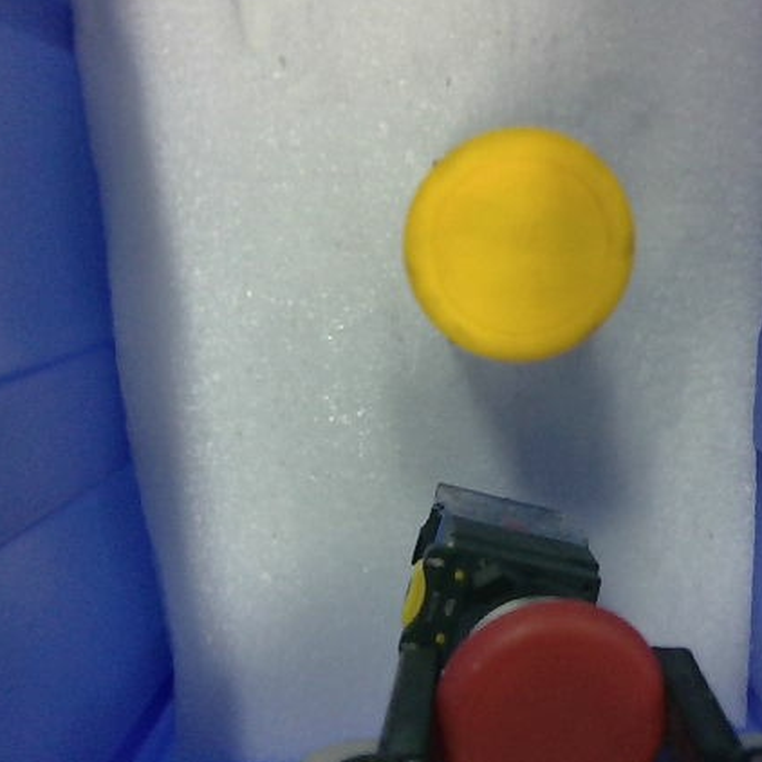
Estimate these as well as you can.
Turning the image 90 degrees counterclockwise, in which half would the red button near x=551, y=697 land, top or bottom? top
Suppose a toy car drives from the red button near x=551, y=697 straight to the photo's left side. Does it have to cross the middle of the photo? yes
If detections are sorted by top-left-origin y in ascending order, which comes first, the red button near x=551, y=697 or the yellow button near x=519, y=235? the yellow button
